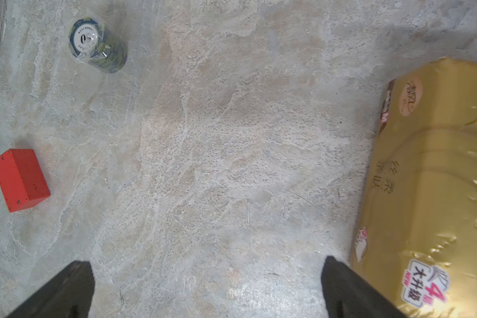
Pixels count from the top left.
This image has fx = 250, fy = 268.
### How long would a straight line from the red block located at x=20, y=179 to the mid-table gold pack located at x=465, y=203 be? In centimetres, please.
About 36.3 centimetres

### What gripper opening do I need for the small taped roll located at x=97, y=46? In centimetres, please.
About 3.6 centimetres

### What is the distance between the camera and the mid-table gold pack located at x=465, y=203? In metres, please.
About 0.144 metres

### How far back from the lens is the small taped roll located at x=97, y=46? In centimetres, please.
About 23.4 centimetres

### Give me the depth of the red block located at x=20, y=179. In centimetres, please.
About 26.0 centimetres

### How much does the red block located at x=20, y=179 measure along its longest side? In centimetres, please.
About 6.2 centimetres

